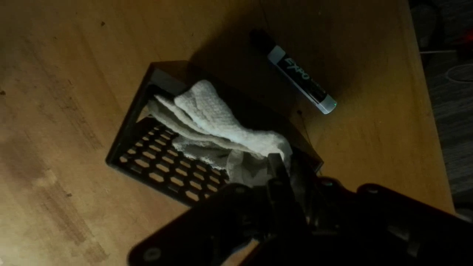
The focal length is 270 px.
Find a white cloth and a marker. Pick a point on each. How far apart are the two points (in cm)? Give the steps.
White cloth: pixel (207, 118), depth ≈ 17.3 cm
Marker: pixel (263, 43), depth ≈ 28.3 cm
Gap in the image plane ≈ 9.7 cm
Depth gap = 28.3 - 17.3 = 11.0 cm
Straight-line distance = √(gap in the image plane² + depth gap²) = √(9.7² + 11.0²) = 14.7 cm
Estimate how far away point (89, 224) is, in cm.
35.7
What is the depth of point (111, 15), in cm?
28.7
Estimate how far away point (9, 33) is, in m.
0.291
